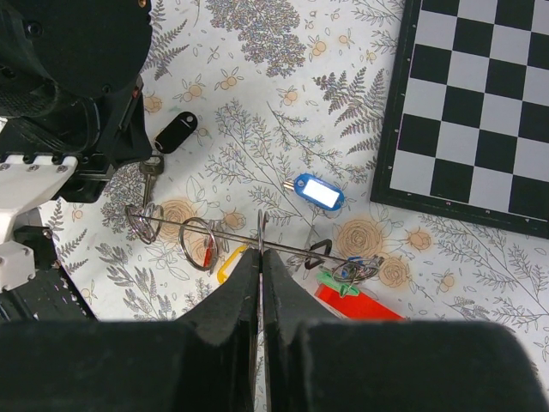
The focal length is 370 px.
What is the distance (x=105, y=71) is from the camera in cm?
15.4

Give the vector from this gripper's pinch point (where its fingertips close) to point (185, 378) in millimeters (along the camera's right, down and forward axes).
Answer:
(-3, -5, -117)

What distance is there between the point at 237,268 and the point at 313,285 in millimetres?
231

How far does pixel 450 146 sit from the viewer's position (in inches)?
13.37

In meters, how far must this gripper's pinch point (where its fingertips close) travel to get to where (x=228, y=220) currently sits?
0.20

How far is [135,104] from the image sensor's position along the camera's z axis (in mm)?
261

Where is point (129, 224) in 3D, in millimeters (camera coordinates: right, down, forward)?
(-136, 17, 341)

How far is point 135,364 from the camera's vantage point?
31 mm

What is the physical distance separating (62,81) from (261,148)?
22.5 cm

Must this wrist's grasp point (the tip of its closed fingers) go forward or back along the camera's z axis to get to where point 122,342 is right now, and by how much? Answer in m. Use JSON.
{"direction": "back", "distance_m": 0.117}

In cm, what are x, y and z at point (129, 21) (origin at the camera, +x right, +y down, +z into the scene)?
(-6.0, -7.6, 15.0)

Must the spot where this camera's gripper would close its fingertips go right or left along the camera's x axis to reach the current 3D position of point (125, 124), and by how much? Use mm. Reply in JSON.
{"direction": "left", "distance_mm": 97}

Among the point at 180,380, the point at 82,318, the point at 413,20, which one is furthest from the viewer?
the point at 413,20

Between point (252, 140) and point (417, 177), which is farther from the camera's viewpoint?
point (252, 140)

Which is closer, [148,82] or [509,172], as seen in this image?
[509,172]

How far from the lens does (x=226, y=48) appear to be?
1.213ft

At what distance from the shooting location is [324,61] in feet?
1.22

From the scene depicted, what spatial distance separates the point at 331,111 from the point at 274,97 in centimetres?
5.7

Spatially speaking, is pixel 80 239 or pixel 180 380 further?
pixel 80 239

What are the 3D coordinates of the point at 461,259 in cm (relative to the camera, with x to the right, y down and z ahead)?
(17.2, 5.0, 34.6)

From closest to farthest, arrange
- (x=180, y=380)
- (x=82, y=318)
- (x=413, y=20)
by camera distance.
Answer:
(x=180, y=380) < (x=82, y=318) < (x=413, y=20)

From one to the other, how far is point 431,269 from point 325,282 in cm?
10.0

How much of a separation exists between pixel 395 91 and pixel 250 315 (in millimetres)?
319

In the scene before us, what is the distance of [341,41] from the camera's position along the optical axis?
375 mm

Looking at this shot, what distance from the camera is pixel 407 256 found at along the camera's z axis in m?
0.34

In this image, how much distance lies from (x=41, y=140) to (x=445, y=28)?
35.7cm

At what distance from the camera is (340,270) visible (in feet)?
1.10
